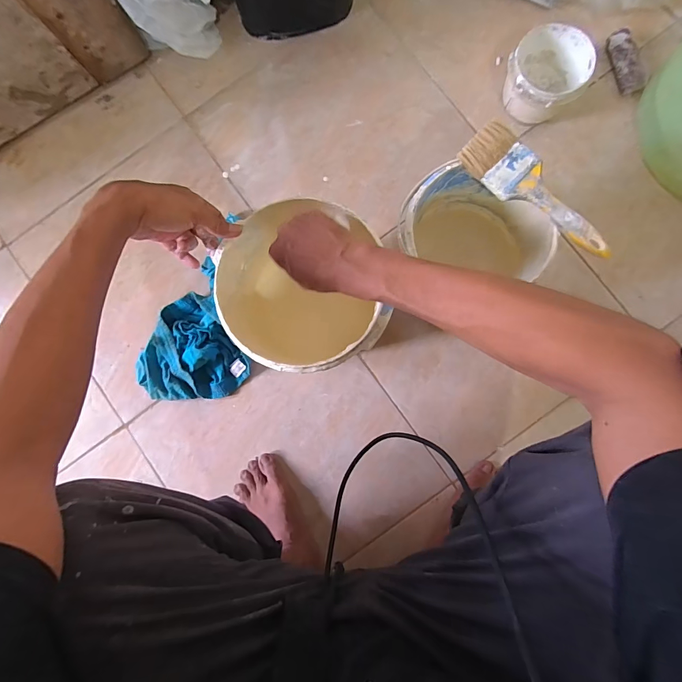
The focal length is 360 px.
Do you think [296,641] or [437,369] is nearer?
[296,641]

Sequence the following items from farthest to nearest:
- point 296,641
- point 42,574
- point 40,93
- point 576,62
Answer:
point 40,93, point 576,62, point 296,641, point 42,574

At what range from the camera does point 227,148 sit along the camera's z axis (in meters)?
0.643

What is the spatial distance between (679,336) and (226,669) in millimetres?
731

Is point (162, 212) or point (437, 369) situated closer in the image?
point (162, 212)

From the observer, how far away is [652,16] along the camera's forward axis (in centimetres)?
60.4

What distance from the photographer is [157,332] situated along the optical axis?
586 millimetres

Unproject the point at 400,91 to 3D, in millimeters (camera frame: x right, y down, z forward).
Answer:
(104, -433, 631)

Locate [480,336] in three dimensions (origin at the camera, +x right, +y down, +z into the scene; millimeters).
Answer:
(111, -3, 288)

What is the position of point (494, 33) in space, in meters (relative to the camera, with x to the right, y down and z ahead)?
(0.264, -0.527, 0.623)

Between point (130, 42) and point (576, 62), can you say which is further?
point (130, 42)

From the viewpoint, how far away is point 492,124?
0.420m

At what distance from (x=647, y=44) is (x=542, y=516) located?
80.1 centimetres

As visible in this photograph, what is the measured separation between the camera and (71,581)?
22.3cm

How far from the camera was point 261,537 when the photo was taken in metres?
0.422

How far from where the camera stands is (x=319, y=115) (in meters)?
0.630

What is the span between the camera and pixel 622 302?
58.0 cm

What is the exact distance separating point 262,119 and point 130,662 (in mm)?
730

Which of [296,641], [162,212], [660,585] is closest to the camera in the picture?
[660,585]

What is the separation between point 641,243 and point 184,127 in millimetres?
794

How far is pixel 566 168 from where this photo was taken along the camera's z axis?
60.9 cm

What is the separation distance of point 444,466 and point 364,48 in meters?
0.725

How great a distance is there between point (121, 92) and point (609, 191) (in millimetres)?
857
